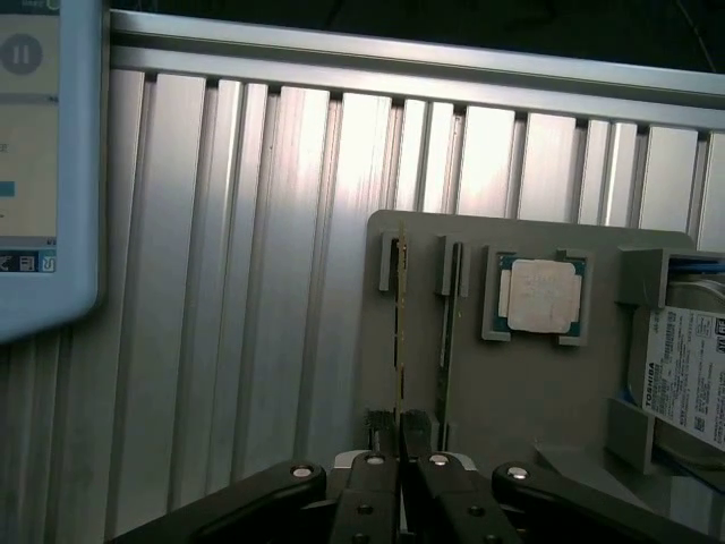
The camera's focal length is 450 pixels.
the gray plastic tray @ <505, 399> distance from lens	28 centimetres
